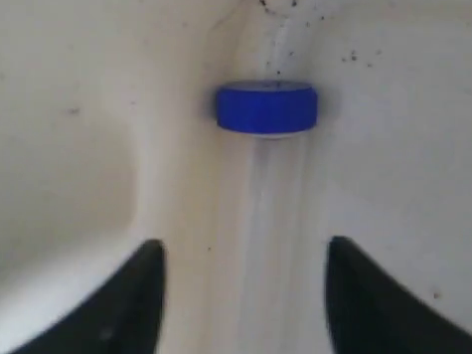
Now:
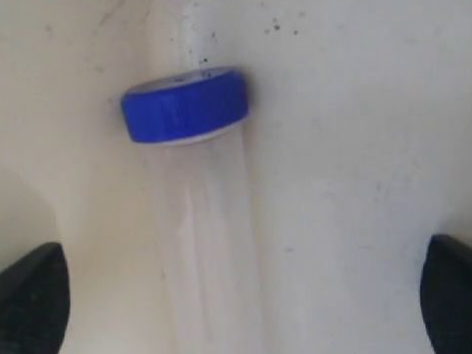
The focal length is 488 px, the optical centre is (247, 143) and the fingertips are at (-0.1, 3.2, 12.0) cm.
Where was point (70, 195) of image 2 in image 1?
[159, 167]
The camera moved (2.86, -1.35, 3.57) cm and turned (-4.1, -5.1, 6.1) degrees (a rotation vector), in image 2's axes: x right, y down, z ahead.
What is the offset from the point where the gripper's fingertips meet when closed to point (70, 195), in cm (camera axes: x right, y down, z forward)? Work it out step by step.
Match in image 1: (159, 167)
Lens distortion: small
Without the rotation = (159, 167) rotated by (4.1, 5.1, -6.1) degrees = (204, 139)
Shift in x = 204 - 70 = 134 px
Pixels from centre = 204 - 247 = -43 px
Depth = (focal length × move right - pixels from centre × move ahead) / shift = (488 × 2.86 - (-43) × 3.57) / 134 = (1395.68 - (-153.51)) / 134 = 1549.19 / 134 = 11.6 cm
Right of the camera = (x - centre x) × depth / focal length = (70 - 247) × 11.6 / 488 = -4.2 cm
Down from the camera = (y - centre y) × depth / focal length = (195 - 143) × 11.6 / 488 = 1.2 cm
Offset = (right, down, depth) - fingertips = (-4.2, 1.2, 11.6) - (-0.1, 3.2, 12.0) = (-4.1, -2.0, -0.4) cm
Would closing now pinch that exact spot? no
